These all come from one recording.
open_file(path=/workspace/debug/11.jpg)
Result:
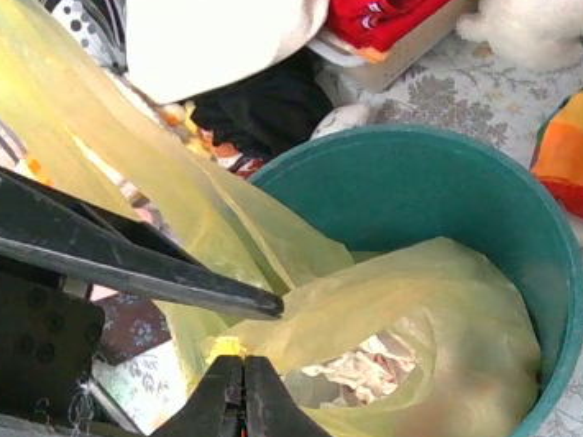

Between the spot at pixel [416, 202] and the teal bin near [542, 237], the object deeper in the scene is the spot at pixel [416, 202].
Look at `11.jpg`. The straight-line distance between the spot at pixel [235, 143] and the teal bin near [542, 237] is 447 millimeters.
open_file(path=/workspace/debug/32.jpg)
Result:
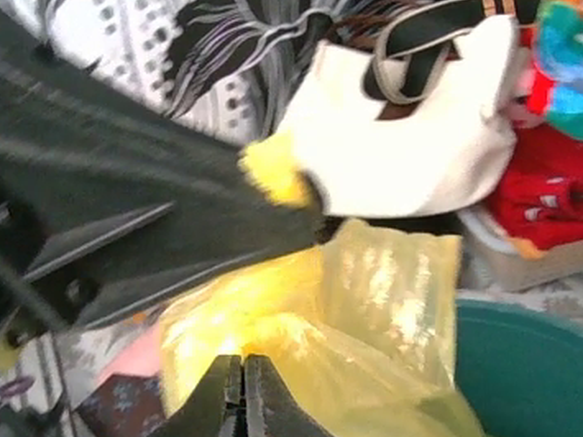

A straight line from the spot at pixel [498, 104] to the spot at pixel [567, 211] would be 122 millimeters long.
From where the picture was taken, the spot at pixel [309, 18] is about 801 millimeters away.
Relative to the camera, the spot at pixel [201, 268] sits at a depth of 155 millimeters.
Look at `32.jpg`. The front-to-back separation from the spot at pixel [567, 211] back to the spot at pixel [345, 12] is 218 millimeters.
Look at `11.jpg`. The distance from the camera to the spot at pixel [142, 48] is 830 millimeters.
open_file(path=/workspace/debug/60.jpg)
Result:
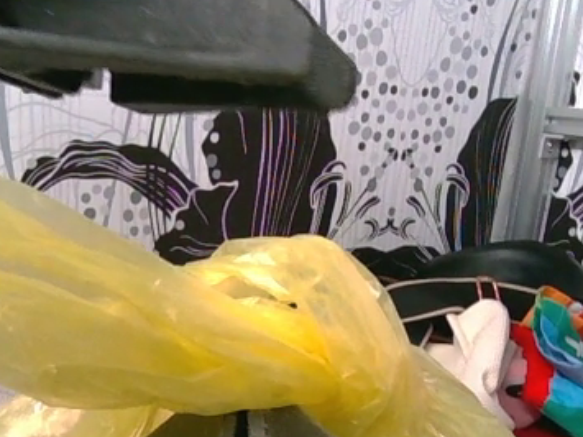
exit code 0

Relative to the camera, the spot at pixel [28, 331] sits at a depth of 82 millimeters.
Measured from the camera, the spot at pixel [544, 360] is 582 millimeters away.
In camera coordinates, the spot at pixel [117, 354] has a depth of 86 millimeters.
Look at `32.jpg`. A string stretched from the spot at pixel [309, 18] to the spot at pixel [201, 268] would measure 694 millimeters.
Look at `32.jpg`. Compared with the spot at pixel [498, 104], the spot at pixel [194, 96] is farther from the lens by 151 millimeters.
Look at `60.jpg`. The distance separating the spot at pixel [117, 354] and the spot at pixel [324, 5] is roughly 643 millimeters.
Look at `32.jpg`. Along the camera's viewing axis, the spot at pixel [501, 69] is 643 millimeters out.
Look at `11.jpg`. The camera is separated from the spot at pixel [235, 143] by 775 millimeters.
